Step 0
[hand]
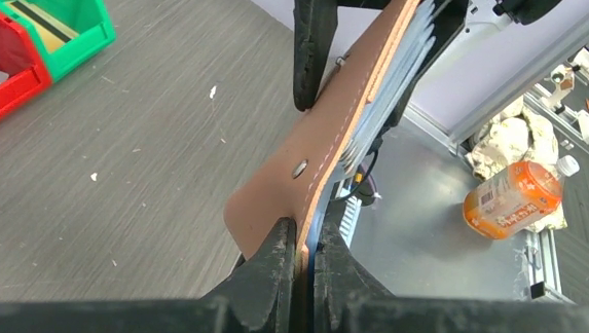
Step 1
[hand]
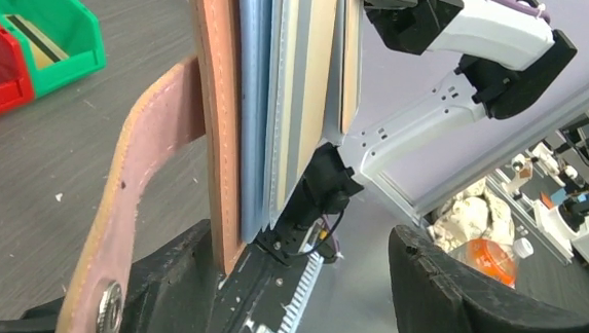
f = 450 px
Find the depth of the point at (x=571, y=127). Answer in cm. 94.1cm
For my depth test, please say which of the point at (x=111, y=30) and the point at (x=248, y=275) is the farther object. The point at (x=111, y=30)
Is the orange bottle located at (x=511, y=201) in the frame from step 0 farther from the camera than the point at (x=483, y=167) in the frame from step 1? No
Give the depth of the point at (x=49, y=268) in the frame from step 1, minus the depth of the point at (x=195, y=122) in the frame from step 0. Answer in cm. -18.2cm
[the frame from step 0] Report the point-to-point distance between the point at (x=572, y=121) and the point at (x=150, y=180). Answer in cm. 133.5cm
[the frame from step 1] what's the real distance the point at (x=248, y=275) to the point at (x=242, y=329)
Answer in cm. 7.5cm
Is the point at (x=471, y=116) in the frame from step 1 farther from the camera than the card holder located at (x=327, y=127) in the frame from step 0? Yes
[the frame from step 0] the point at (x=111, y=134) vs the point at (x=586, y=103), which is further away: The point at (x=586, y=103)
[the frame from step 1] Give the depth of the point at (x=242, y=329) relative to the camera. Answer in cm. 54.1cm
